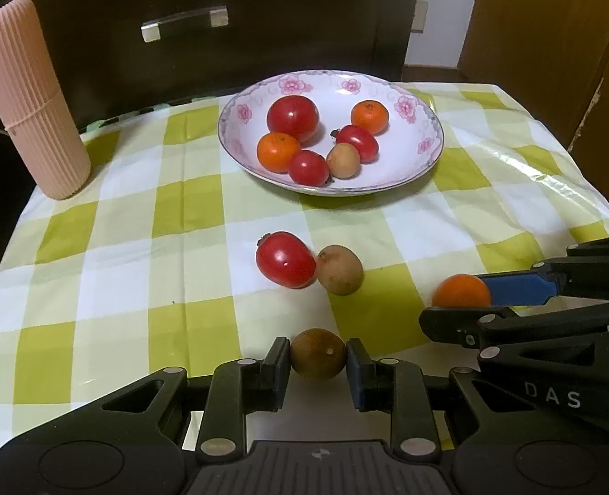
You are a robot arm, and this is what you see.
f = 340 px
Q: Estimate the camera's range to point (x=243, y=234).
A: 23.1 cm
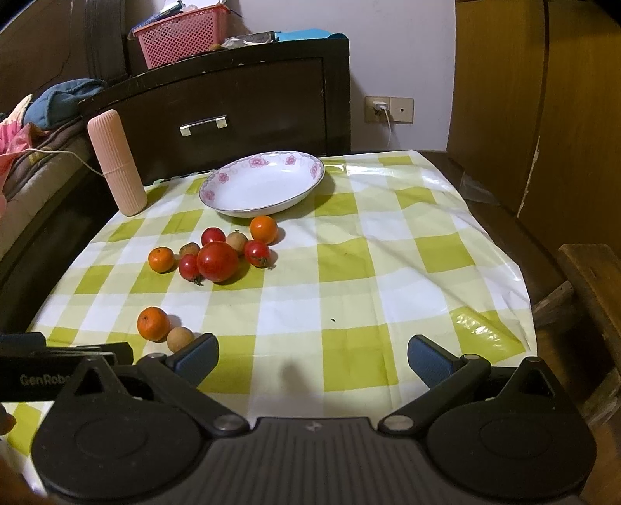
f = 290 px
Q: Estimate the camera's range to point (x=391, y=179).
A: 41.0 cm
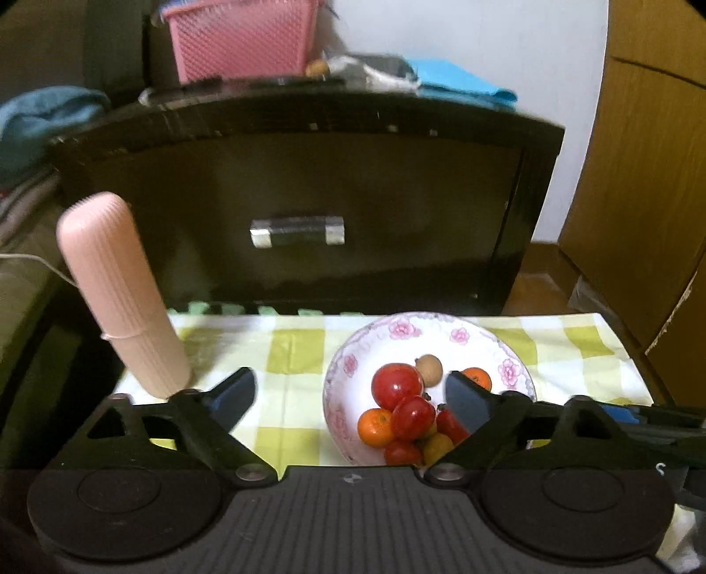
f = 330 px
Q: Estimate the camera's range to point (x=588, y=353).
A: 30.4 cm
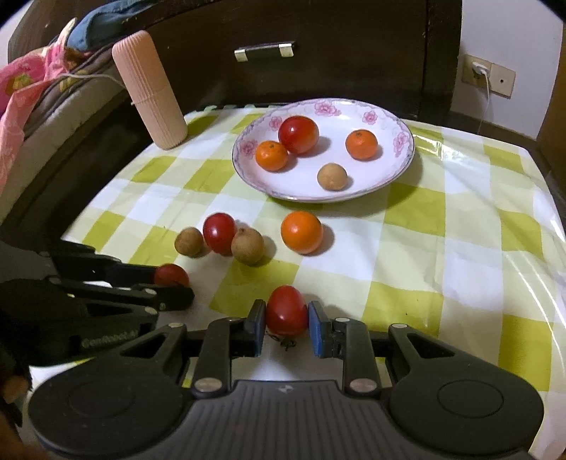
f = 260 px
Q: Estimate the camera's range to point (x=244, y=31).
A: 29.4 cm
